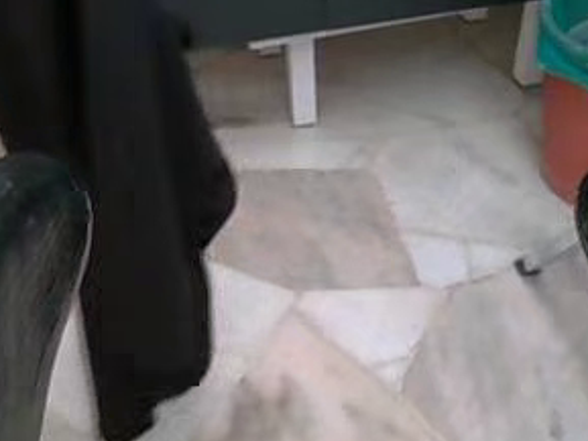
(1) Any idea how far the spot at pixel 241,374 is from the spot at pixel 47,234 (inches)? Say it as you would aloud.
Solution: Thirty-five inches
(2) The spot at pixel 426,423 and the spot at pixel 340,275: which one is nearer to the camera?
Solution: The spot at pixel 426,423
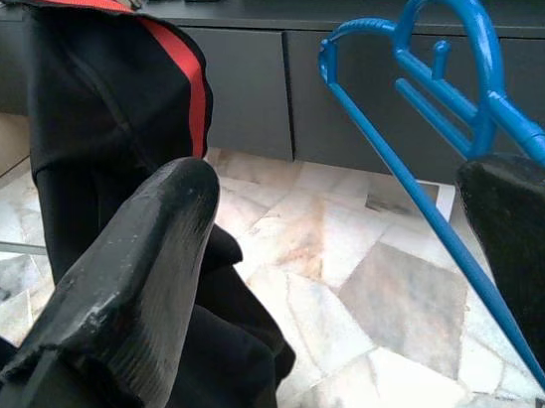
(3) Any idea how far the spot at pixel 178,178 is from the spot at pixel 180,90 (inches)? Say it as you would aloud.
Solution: Nine inches
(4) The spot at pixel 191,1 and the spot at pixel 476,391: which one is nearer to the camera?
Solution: The spot at pixel 476,391
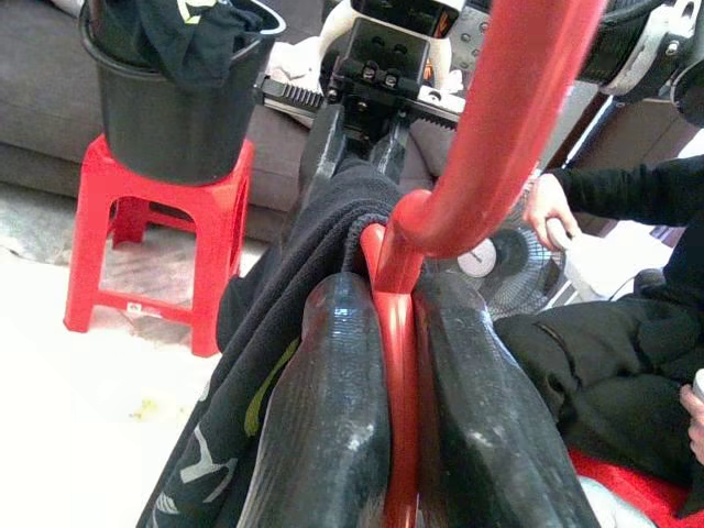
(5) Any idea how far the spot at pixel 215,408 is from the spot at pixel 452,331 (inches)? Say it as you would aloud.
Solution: Three inches
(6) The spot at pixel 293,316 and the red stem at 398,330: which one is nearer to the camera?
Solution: The red stem at 398,330
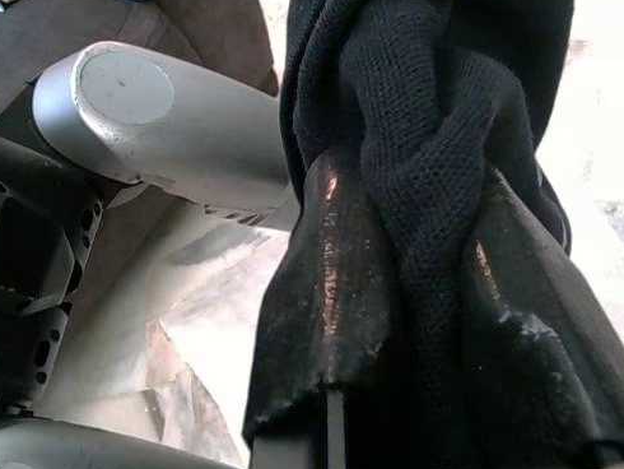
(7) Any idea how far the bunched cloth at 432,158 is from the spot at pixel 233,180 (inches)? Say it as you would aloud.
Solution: Ten inches
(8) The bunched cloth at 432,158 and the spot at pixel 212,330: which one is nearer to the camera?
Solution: The bunched cloth at 432,158
